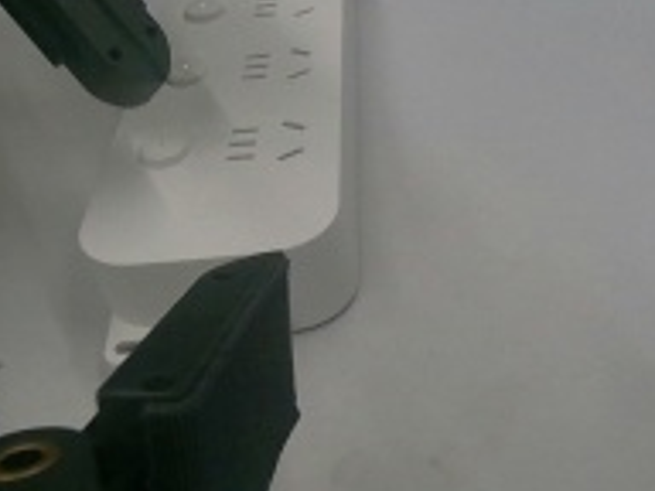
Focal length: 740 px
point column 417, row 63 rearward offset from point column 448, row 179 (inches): 2.0
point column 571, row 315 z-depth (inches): 7.8
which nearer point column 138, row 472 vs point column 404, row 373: point column 138, row 472
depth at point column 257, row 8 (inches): 11.0
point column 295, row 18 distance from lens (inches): 10.7
